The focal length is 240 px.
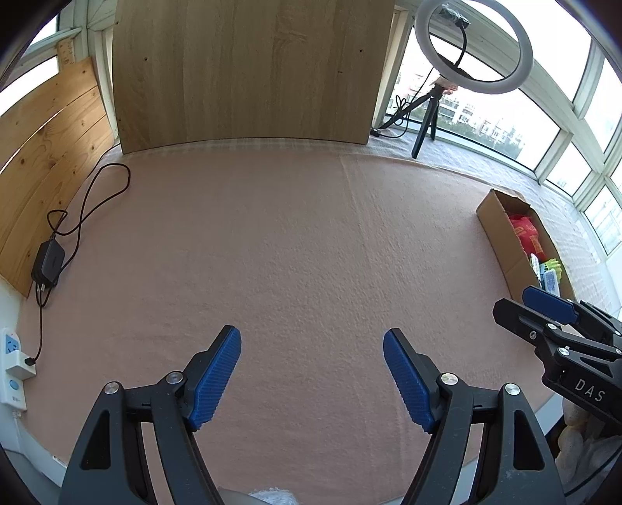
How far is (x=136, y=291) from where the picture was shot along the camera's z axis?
0.743ft

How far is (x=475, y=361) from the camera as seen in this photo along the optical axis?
233 millimetres

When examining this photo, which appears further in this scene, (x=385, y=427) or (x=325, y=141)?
(x=325, y=141)

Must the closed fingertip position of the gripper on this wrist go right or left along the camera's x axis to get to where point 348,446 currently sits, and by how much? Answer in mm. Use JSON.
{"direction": "right", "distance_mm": 34}

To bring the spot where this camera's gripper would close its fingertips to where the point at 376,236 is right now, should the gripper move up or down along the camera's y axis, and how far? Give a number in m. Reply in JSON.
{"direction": "up", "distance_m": 0.074}

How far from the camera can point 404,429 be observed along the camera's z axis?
0.615 ft

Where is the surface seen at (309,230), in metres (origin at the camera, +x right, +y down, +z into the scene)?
(-0.004, -0.045, 0.308)

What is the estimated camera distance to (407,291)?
0.28 m

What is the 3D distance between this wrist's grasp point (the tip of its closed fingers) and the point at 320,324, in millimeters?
115

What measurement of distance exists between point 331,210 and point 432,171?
0.29 metres

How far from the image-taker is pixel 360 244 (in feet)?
1.00

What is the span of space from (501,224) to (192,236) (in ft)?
1.62

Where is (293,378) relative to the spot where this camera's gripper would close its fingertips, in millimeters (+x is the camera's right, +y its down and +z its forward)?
(-18, 73, 78)

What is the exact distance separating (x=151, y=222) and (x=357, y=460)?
1.263ft

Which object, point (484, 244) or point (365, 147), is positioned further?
point (365, 147)

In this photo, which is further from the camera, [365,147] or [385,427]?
[365,147]

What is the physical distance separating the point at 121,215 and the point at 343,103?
1.470 feet

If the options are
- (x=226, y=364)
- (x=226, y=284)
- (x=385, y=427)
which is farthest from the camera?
(x=226, y=284)

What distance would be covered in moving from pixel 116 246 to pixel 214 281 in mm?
171

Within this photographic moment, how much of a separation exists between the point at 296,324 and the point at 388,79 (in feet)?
1.82

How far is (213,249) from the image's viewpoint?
27.3cm

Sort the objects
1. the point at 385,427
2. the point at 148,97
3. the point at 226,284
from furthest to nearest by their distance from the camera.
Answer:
the point at 148,97 → the point at 226,284 → the point at 385,427

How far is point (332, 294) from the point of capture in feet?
0.86

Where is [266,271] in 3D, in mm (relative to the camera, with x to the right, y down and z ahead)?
(-52, 7, 267)

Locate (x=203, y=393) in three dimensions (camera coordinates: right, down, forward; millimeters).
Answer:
(-37, 43, 66)

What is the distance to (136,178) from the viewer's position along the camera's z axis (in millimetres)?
330

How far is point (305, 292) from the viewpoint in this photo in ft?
0.85
